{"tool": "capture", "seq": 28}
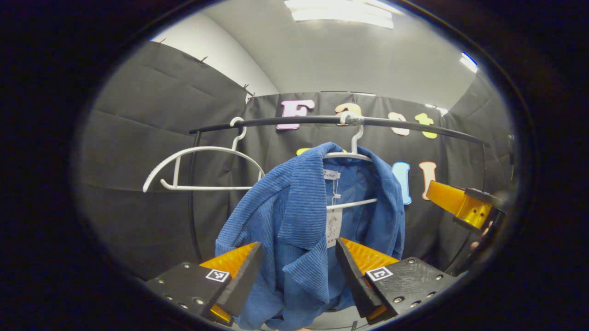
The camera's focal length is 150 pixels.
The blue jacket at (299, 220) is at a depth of 14.8 centimeters.
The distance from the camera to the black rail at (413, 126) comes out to 21.2 centimeters.
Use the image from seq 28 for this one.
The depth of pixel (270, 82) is 212.2 centimeters.
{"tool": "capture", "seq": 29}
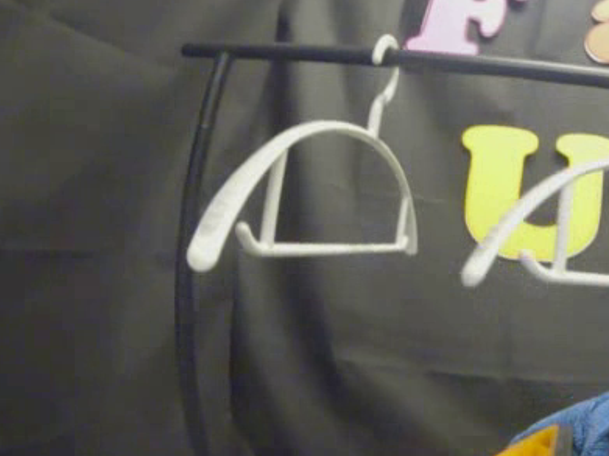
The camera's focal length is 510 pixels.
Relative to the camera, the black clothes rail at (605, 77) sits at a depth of 30.4 centimeters.
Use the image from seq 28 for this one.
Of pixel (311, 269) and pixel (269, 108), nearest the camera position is pixel (311, 269).
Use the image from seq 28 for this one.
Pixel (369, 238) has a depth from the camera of 24.5 centimeters.
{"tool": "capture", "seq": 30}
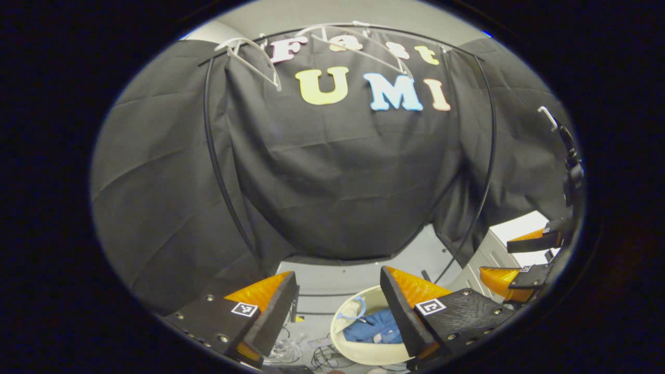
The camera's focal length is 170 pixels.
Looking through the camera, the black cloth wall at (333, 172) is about 92.4 centimeters away.
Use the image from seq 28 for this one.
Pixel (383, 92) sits 202.9 centimeters from the camera.
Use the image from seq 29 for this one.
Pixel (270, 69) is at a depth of 111.9 centimeters.
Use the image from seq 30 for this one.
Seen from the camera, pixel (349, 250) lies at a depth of 110.4 centimeters.
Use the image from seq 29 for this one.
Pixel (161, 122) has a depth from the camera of 93.4 centimeters.
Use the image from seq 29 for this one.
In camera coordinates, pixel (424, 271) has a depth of 94.2 centimeters.
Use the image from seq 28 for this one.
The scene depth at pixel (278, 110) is 108.3 centimeters.
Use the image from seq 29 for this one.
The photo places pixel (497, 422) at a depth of 84.3 centimeters.
